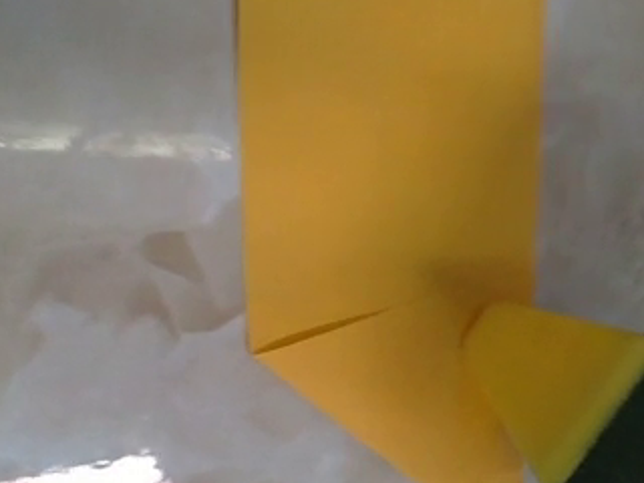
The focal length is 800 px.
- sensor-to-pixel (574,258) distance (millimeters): 239
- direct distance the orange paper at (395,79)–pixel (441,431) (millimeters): 94
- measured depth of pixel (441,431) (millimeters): 210
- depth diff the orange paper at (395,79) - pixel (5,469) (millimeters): 43
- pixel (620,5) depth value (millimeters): 230
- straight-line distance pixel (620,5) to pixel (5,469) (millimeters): 202
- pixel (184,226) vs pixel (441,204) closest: pixel (184,226)
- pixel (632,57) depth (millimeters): 240
